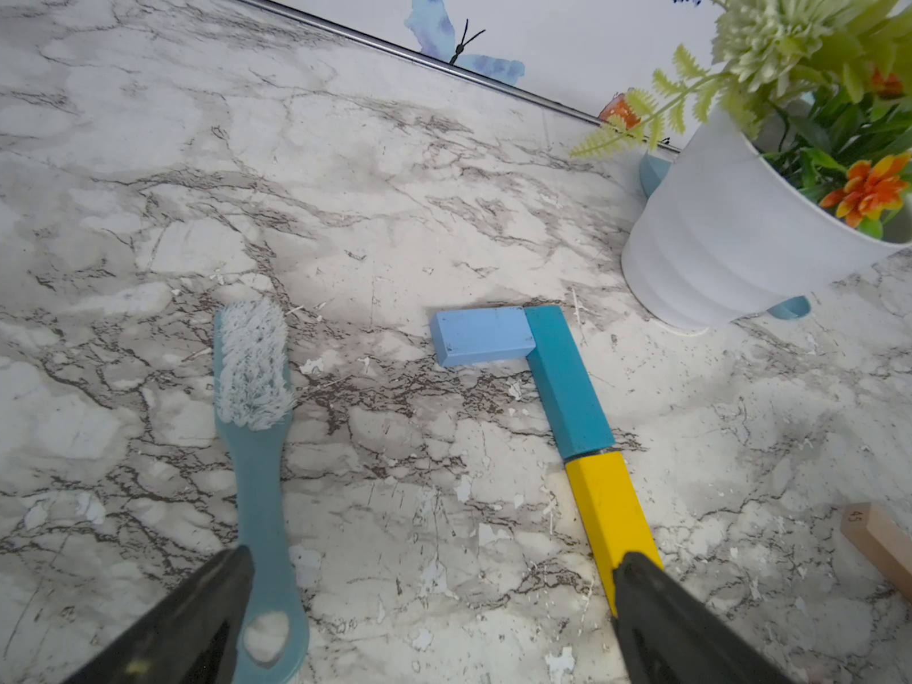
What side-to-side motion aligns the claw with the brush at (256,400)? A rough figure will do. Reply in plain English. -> About 8 cm to the left, I think.
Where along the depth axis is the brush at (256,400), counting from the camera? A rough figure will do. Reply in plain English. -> The camera is 18 cm from the brush at (256,400).
